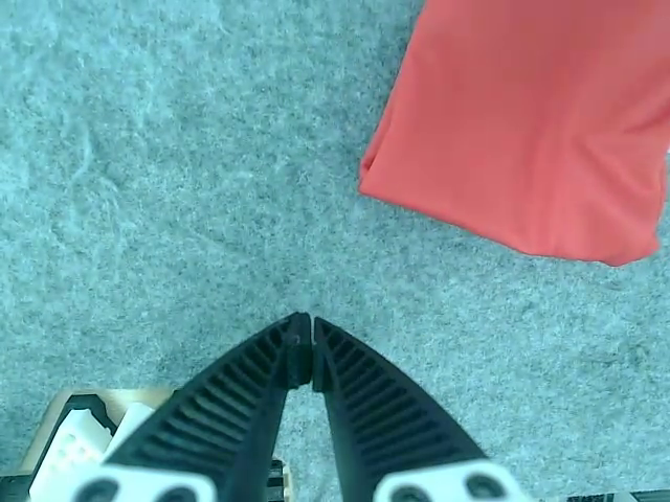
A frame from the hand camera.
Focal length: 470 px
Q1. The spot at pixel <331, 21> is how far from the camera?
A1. The camera is 21.3 cm from the spot at pixel <331, 21>.

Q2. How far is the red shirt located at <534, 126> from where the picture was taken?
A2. Looks like 20.5 cm.

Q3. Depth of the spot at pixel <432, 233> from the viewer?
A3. 24.4 cm.

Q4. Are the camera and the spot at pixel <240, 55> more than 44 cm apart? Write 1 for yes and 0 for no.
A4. 0

